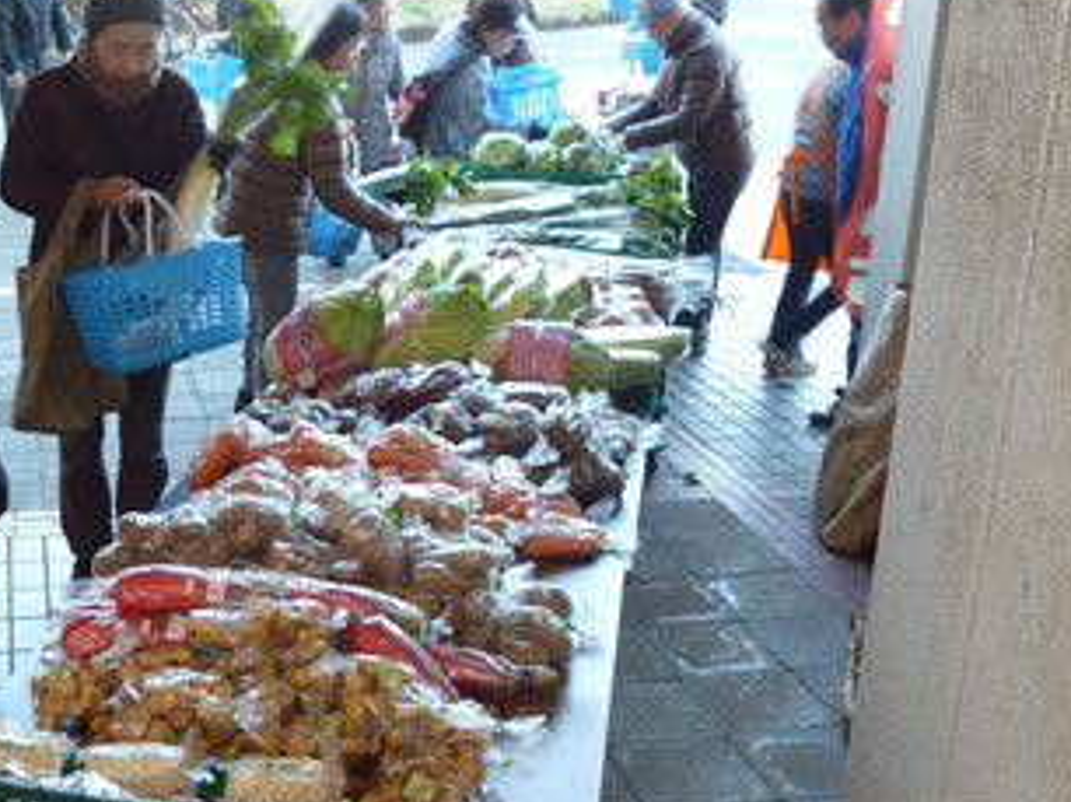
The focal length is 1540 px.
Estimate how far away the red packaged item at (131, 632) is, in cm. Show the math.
Endpoints: (59, 633), (184, 633)
Real span ≈ 25.0 cm
Span in pixels = 184 - 59 = 125 px
Distance from the camera = focal length · real span / span in pixels = 1540 · 25.0 / 125 = 308.0 cm
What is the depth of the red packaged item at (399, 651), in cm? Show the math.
Endpoints: (348, 637), (454, 688)
Real span ≈ 23.1 cm
Span in pixels = √((454 - 348)² + (688 - 637)²) = 118 px
Distance from the camera = focal length · real span / span in pixels = 1540 · 23.1 / 118 = 301.5 cm
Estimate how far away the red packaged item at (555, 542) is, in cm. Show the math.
Endpoints: (516, 539), (608, 539)
Real span ≈ 22.5 cm
Span in pixels = 608 - 516 = 92 px
Distance from the camera = focal length · real span / span in pixels = 1540 · 22.5 / 92 = 376.6 cm
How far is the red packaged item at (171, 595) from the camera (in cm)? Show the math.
Endpoints: (109, 599), (242, 578)
Real span ≈ 27.6 cm
Span in pixels = √((242 - 109)² + (599 - 578)²) = 135 px
Distance from the camera = focal length · real span / span in pixels = 1540 · 27.6 / 135 = 314.8 cm
